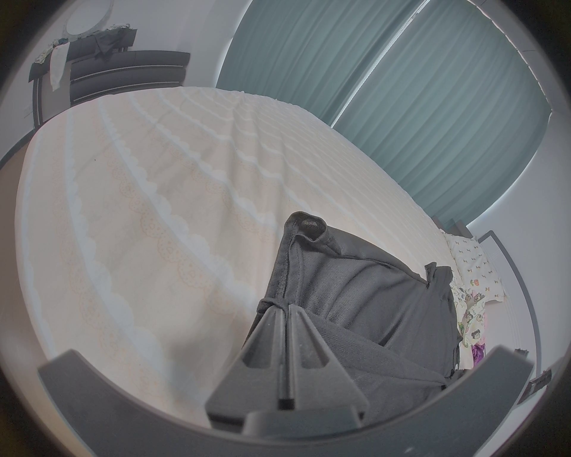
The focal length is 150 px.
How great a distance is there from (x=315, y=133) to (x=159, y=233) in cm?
66.8

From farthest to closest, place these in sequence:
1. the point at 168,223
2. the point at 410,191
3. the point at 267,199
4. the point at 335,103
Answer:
1. the point at 410,191
2. the point at 335,103
3. the point at 267,199
4. the point at 168,223

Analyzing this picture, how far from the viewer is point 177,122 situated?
217 mm

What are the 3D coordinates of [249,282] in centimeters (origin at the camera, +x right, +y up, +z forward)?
(-3.0, -4.5, 12.5)

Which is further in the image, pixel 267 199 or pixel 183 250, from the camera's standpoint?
pixel 267 199

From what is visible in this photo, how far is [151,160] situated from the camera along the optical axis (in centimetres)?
14.4

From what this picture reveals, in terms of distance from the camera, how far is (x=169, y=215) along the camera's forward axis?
0.123 m

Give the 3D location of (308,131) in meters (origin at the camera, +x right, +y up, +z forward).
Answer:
(0.093, 0.391, 0.550)

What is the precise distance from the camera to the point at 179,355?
2.77 inches

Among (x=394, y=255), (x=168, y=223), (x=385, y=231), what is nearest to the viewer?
(x=168, y=223)

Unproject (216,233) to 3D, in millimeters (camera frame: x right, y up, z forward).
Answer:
(-64, -4, 137)

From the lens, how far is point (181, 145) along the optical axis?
0.184 meters

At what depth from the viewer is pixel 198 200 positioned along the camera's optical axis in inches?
5.80

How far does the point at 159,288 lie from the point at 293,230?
0.137 meters

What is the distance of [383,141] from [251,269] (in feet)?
5.285

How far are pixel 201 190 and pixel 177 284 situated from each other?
0.103 meters

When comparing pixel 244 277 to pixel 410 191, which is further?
pixel 410 191

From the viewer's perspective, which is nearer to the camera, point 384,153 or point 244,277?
point 244,277

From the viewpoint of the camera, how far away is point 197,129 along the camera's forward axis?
8.96 inches

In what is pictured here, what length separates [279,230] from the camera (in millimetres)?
171

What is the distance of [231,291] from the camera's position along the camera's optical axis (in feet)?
0.374

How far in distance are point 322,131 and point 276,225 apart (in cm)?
76.8

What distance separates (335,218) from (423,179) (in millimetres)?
1611
